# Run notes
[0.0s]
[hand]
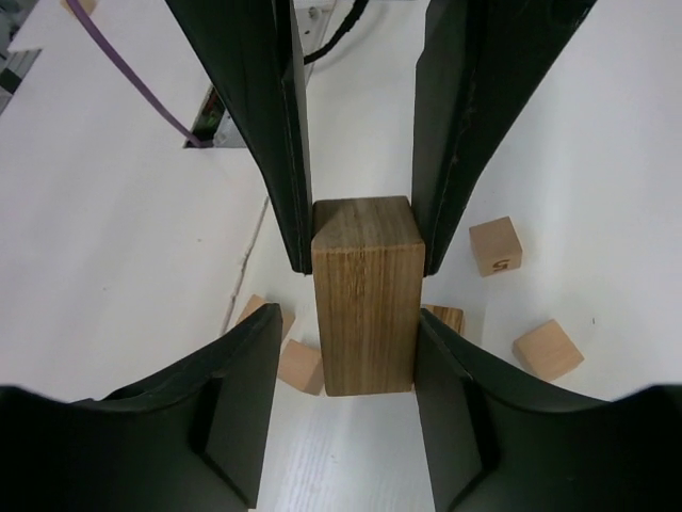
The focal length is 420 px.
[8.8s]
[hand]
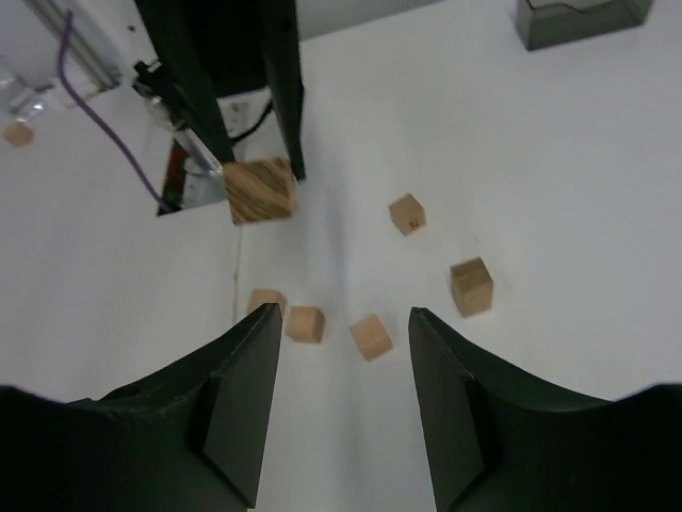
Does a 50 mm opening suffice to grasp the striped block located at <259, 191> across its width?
yes
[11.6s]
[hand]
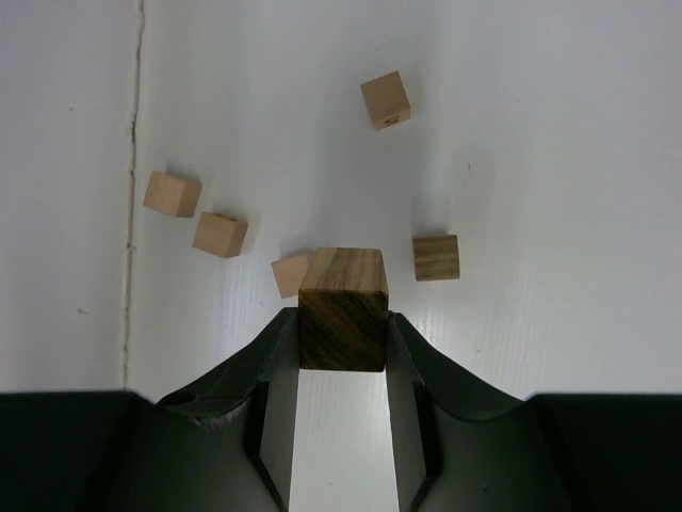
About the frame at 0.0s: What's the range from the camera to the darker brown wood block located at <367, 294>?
119 mm
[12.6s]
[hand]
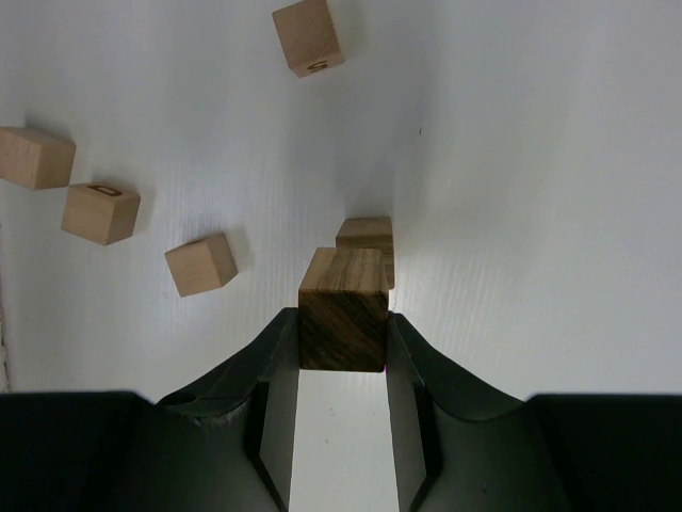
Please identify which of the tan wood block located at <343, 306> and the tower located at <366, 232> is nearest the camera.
the tan wood block
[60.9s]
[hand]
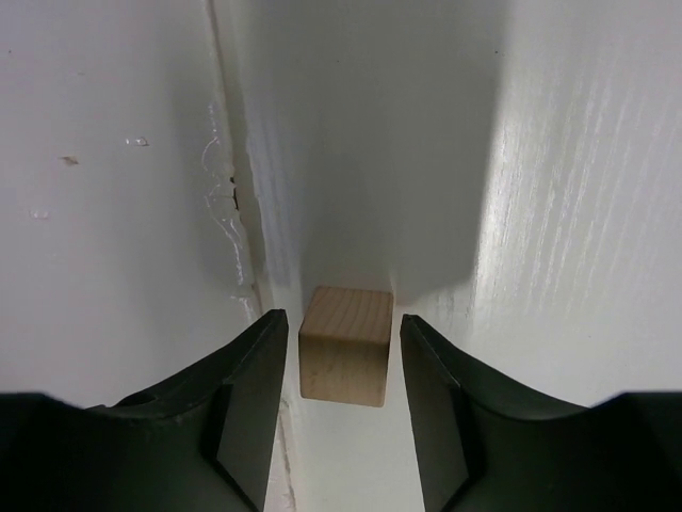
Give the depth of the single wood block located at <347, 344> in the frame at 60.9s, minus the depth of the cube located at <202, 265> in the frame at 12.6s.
-123 mm
